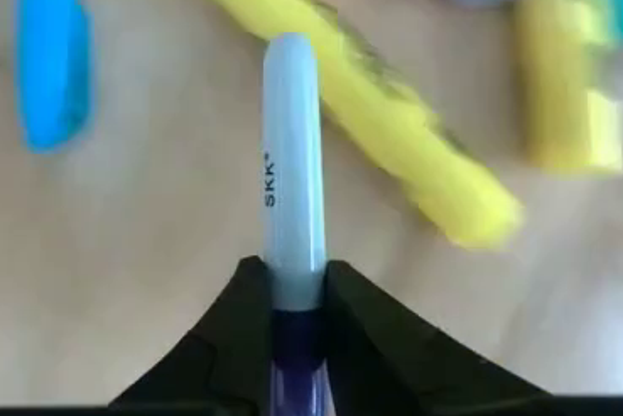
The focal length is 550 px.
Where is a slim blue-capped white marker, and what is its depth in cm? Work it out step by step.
Position in the image: (51, 17)
Endpoints: (19, 24), (90, 24)
Size in pixels = 90 - 19 = 71 px
True size ≈ 1.5 cm
Distance = focal length · true size / size in pixels = 550 · 1.5 / 71 = 11.6 cm
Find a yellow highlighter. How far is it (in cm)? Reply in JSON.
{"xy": [563, 14], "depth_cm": 13.0}
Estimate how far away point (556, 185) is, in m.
0.15
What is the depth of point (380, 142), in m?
0.13
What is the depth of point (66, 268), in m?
0.14
